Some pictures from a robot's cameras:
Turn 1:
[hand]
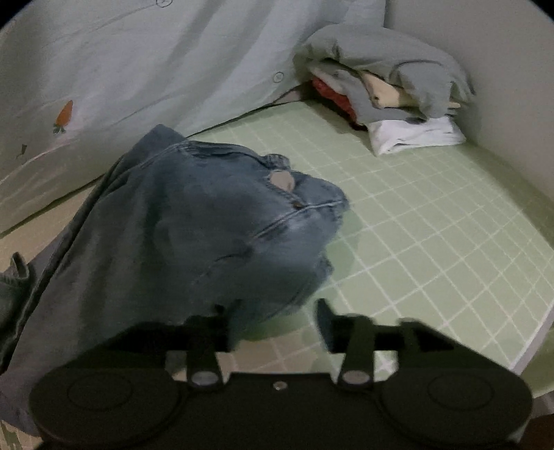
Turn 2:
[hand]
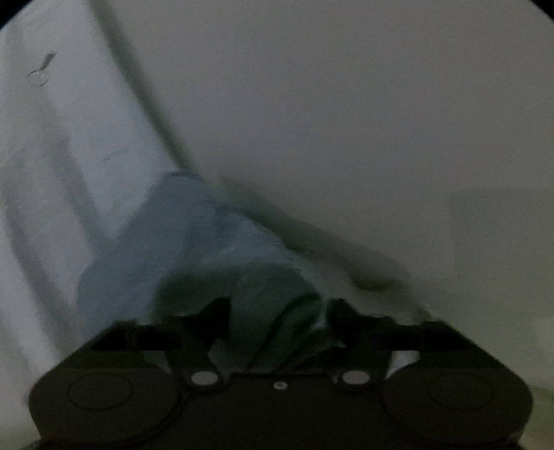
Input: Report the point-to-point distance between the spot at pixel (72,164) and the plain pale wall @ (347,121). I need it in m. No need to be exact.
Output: 0.27 meters.
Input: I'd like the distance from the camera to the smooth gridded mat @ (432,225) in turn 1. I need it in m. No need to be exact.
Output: 0.29 meters.
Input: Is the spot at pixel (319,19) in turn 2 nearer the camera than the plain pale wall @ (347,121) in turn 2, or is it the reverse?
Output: The spot at pixel (319,19) in turn 2.
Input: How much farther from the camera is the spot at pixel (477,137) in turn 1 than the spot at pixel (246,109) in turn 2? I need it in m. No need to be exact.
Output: 0.23 meters.
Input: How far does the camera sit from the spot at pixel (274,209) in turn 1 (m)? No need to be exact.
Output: 0.23 meters.
